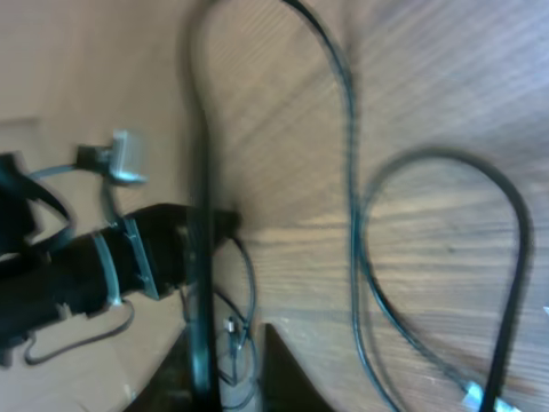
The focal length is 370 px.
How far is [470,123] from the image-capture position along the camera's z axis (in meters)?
0.183

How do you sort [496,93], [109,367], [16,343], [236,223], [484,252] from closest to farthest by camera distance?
[496,93], [484,252], [16,343], [236,223], [109,367]

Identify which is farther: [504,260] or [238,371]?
[238,371]

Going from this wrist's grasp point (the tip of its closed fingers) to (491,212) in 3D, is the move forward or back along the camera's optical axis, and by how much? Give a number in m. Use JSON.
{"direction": "forward", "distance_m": 0.093}

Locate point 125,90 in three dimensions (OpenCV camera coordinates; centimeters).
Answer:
(-18.3, -14.1, 43.8)

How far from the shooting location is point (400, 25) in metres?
0.191

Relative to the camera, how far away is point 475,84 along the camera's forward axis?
17.6cm

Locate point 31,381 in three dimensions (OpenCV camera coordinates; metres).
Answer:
(-0.535, 0.388, 0.764)

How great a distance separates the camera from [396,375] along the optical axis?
0.260m

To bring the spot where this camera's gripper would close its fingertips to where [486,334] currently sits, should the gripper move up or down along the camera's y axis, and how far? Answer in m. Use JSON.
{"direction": "down", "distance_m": 0.034}

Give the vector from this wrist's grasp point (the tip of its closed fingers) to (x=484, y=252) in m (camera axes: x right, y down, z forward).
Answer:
(0.114, -0.011, 0.101)

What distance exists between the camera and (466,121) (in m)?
0.184

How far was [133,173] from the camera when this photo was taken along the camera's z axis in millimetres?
279

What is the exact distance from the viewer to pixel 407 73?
0.643ft

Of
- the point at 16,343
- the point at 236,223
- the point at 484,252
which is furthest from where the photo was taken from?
the point at 236,223

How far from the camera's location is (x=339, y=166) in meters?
0.243

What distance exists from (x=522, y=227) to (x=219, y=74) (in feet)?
0.760

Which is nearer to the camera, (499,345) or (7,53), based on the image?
(499,345)

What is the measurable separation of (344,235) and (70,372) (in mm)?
849

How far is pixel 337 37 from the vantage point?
217mm

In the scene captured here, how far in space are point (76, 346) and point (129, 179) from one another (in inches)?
29.38

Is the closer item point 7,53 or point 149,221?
point 149,221

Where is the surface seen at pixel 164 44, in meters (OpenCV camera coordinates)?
(-0.106, -0.156, 0.346)

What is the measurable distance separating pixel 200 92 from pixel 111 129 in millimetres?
242

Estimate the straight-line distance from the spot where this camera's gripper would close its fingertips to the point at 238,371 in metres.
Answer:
0.369

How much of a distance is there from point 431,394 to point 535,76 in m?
0.191

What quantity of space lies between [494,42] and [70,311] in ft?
0.941
